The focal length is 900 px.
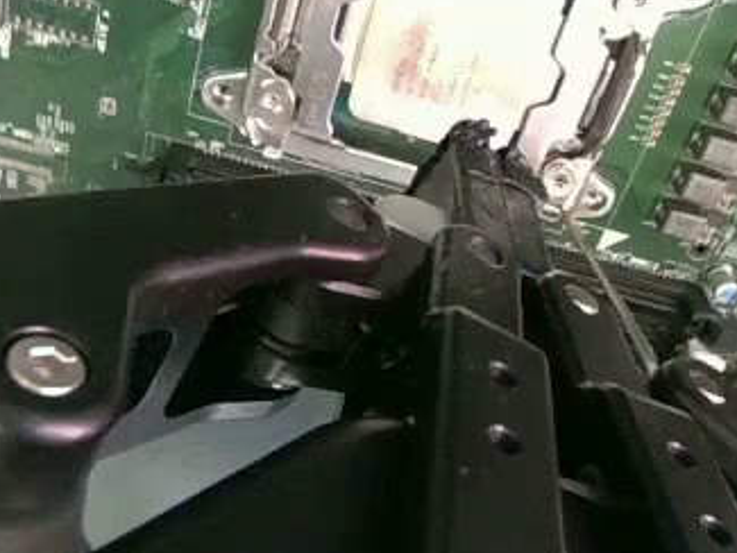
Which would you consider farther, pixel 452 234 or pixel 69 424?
pixel 452 234

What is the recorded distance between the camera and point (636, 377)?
0.110 meters

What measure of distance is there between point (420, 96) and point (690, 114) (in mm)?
64

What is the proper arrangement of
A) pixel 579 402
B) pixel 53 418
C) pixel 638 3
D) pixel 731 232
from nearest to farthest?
pixel 53 418 → pixel 579 402 → pixel 638 3 → pixel 731 232

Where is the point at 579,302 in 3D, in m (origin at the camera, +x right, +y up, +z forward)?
(0.029, -0.004, 0.122)

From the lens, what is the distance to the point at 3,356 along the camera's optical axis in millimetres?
69

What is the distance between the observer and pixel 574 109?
0.658ft

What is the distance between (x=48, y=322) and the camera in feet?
0.243

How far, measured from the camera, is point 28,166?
224 millimetres

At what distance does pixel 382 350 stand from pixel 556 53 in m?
0.106

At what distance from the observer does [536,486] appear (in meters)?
0.078

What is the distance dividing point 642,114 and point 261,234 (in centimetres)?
13.6

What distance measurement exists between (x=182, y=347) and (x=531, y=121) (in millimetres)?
127

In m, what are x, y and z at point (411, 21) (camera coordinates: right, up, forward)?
(0.009, 0.055, 0.190)

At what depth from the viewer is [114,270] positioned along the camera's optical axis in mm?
83

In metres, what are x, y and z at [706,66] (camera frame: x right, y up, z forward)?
(0.077, 0.048, 0.200)

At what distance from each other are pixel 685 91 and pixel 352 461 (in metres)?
0.155

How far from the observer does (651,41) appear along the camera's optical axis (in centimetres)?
19.7

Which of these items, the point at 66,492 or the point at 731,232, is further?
the point at 731,232

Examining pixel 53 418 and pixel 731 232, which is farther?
pixel 731 232

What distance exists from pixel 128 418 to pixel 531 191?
8.3cm

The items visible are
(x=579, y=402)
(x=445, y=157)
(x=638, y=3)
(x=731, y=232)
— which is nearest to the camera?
(x=579, y=402)

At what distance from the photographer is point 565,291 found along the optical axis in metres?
0.123
